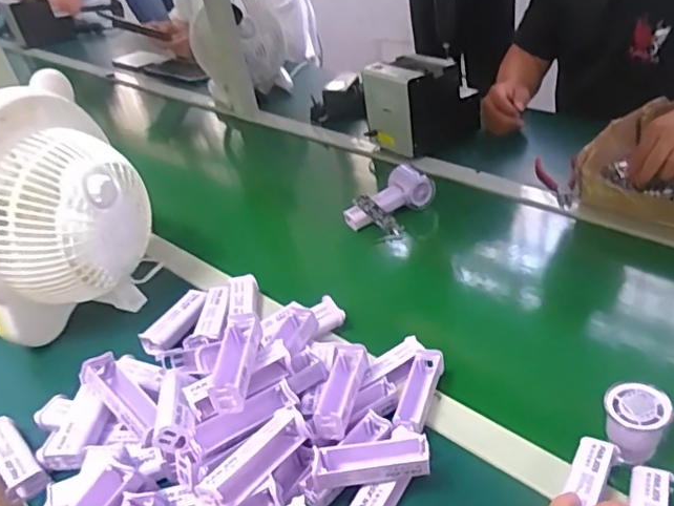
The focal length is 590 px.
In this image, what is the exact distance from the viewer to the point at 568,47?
130.3 centimetres

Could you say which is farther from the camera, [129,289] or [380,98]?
[380,98]

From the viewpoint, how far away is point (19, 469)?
1.978 ft

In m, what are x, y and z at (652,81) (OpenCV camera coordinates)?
(0.618, -0.335, 1.103)

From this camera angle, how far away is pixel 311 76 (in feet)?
5.534

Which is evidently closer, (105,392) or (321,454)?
(321,454)

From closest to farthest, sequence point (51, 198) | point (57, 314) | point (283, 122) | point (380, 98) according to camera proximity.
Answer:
point (51, 198), point (57, 314), point (380, 98), point (283, 122)

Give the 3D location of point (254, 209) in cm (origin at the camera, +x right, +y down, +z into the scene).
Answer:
(-25.6, -13.5, 201.7)

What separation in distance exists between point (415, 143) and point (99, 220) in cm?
55.0

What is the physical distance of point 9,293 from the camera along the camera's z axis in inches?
29.32

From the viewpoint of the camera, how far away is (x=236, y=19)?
4.475 ft

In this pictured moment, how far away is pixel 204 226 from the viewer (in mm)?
2060

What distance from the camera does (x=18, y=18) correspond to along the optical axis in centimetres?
243.2

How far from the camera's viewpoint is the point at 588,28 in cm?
124.5

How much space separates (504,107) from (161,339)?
722mm

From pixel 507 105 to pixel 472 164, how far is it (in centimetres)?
12.9

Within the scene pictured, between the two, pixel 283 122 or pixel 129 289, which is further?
pixel 283 122

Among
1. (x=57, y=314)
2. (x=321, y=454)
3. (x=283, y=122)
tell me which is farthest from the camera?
(x=283, y=122)

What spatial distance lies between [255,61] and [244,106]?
104 millimetres

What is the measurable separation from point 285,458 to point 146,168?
162.2cm

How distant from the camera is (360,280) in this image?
209.8cm

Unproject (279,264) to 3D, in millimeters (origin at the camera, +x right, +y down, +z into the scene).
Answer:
(-182, 45, 2063)
